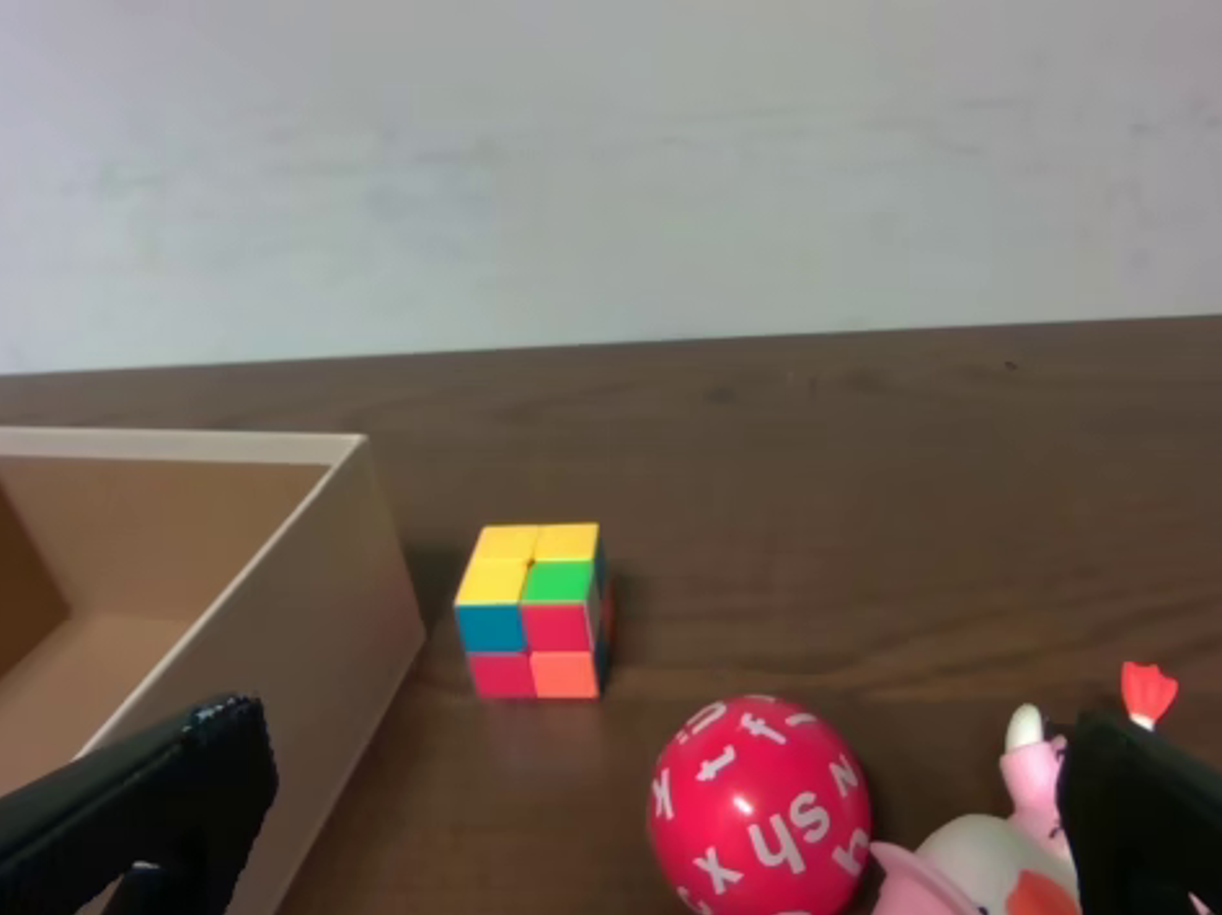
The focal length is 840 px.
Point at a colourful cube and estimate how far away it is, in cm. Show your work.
Location: (533, 603)
Opposite edges: (532, 525), (532, 696)
Span in the image = 696 - 525 = 171 px
Real span ≈ 6.7 cm
Depth = focal length × real span / span in the image = 840 × 6.7 / 171 = 32.9 cm
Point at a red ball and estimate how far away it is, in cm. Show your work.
Location: (760, 823)
Opposite edges: (649, 812), (869, 812)
Span in the image = 869 - 649 = 220 px
Real span ≈ 5.9 cm
Depth = focal length × real span / span in the image = 840 × 5.9 / 220 = 22.5 cm
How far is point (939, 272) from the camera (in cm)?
58.0
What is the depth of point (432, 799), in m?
0.294
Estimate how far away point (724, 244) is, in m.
0.579
